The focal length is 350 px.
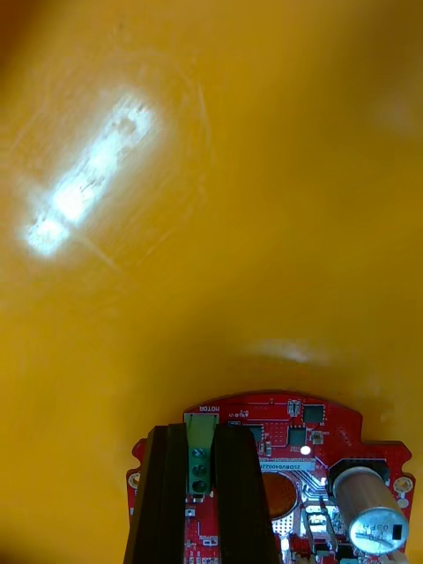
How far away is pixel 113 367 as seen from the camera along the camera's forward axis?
0.113 metres

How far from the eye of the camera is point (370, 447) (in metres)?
0.108

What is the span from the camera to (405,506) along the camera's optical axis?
0.363 ft

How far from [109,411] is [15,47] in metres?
0.110

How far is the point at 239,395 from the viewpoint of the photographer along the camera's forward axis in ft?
0.367

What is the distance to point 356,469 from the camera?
108mm

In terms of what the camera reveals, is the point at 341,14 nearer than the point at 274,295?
Yes

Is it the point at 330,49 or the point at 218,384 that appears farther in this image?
the point at 218,384

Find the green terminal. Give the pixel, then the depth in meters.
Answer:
[200,459], 0.100 meters

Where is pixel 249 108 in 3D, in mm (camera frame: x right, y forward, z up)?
(11, 83, 40)

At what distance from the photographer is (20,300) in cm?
10.6

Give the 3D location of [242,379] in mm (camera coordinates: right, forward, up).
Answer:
(13, 112, -34)

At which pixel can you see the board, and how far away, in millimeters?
(308,431), 109 millimeters

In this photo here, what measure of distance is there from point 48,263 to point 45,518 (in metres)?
0.117

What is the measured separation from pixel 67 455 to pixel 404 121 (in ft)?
0.500

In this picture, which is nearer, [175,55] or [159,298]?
[175,55]

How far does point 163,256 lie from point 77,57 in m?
0.053

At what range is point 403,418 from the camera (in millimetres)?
115

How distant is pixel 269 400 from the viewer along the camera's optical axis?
110mm
